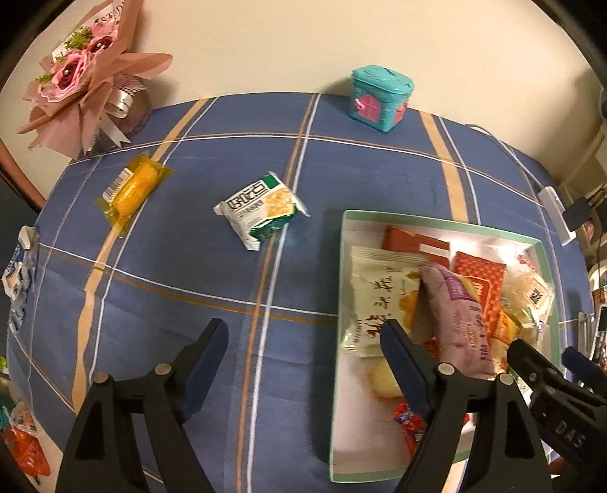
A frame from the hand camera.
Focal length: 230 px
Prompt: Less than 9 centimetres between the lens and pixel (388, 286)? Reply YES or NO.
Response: NO

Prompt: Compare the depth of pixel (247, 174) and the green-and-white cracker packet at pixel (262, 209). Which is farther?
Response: pixel (247, 174)

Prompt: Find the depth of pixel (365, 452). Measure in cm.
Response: approximately 14.3 centimetres

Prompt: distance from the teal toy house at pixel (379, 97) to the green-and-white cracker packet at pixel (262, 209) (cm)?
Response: approximately 22.6 centimetres

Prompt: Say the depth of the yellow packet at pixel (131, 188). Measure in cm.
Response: approximately 22.3 centimetres

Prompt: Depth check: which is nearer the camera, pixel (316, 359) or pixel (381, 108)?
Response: pixel (316, 359)

